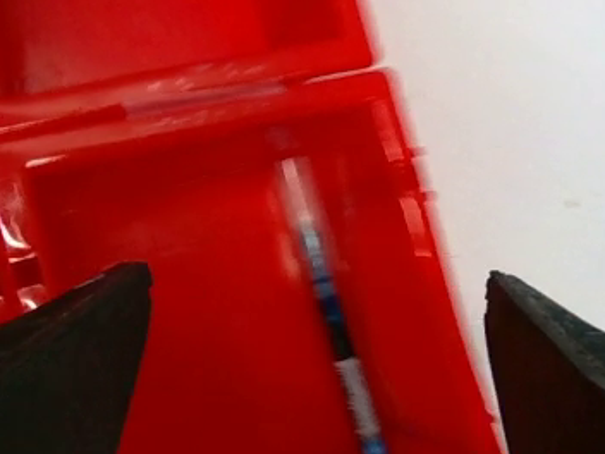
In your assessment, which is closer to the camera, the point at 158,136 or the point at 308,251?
the point at 158,136

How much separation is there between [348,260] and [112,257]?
0.283 ft

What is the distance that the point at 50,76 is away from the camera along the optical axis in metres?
0.253

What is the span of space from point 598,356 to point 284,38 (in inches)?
7.58

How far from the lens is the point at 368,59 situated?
0.668 feet

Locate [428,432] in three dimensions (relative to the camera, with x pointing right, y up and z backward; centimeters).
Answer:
(4.3, -7.0, -22.9)

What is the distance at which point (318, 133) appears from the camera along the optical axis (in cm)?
22.5

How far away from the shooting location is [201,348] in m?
0.254

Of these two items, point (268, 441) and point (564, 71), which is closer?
point (268, 441)

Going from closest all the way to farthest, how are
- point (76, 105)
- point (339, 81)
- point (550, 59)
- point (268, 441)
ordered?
point (76, 105) → point (339, 81) → point (268, 441) → point (550, 59)

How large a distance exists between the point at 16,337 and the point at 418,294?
13.2 cm

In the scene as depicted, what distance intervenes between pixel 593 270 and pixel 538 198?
44 mm

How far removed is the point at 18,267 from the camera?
172 millimetres

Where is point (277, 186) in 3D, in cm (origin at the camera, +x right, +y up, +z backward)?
(-1.0, 1.6, -26.7)

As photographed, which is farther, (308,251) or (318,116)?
(308,251)

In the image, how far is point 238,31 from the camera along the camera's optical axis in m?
0.272

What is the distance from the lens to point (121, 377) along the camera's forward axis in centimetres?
13.6

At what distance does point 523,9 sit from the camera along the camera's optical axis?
0.316m

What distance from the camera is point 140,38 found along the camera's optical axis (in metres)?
0.263

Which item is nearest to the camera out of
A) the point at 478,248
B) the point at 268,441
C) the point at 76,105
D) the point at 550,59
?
the point at 76,105

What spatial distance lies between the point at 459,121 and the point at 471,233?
0.051 m

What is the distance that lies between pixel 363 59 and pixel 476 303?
134 millimetres

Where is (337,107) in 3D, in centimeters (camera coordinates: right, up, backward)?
(1.1, 3.6, -20.1)
